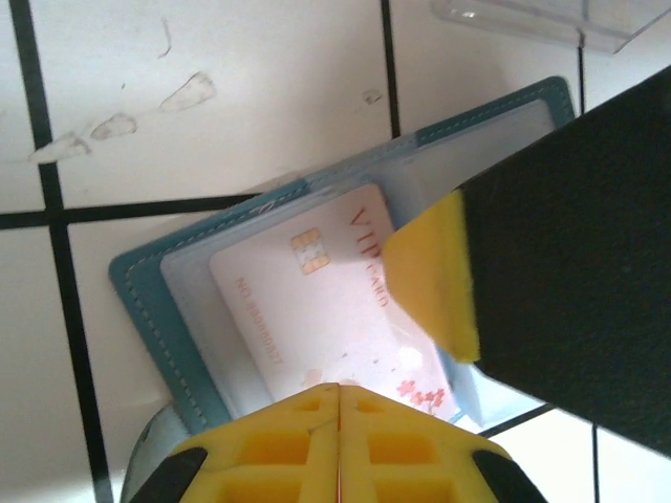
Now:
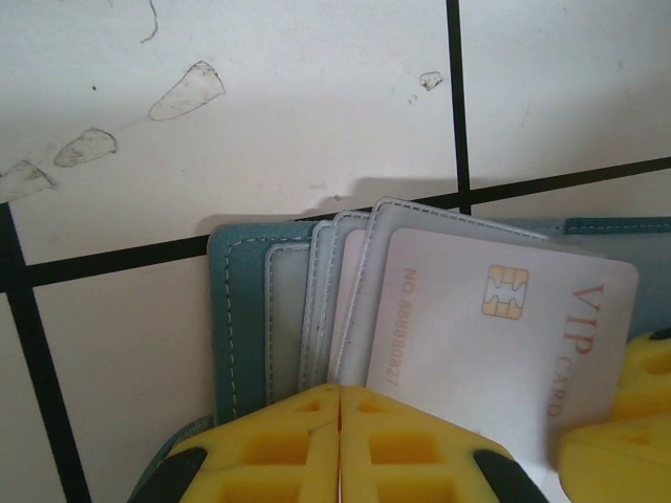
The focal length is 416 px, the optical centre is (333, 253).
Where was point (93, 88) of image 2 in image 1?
[123, 86]
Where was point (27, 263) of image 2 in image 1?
[65, 207]
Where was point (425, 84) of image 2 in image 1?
[367, 99]
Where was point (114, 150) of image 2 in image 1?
[134, 130]
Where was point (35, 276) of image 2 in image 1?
[70, 217]
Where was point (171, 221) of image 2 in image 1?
[172, 185]
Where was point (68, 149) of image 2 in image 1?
[101, 127]
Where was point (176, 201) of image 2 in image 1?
[177, 171]
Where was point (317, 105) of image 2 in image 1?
[284, 109]
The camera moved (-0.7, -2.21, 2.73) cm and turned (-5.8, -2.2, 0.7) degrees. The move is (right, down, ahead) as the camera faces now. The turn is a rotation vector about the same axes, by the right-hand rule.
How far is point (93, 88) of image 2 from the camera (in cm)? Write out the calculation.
In image 1: (123, 86)
Lens distortion: small
With the camera's turn undone = (123, 86) rotated by (5.8, 2.2, -0.7) degrees = (131, 41)
Parallax in y = 41 - 88 = -47 px
Pixels from centre = 41 - 253 = -212 px
Depth = (focal length * move down - pixels from centre * move ahead) / parallax = (416 * (-2.21) - (-212) * 2.73) / (-47) = (-919.36 - (-578.76)) / (-47) = -340.6 / (-47) = 7.2 cm
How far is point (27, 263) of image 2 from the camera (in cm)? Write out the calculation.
In image 1: (65, 207)
Lens distortion: small
With the camera's turn undone = (65, 207) rotated by (5.8, 2.2, -0.7) degrees = (82, 169)
Parallax in y = 169 - 263 = -94 px
Pixels from centre = 169 - 253 = -84 px
Depth = (focal length * move down - pixels from centre * move ahead) / parallax = (416 * (-2.21) - (-84) * 2.73) / (-94) = (-919.36 - (-229.32)) / (-94) = -690.04 / (-94) = 7.3 cm
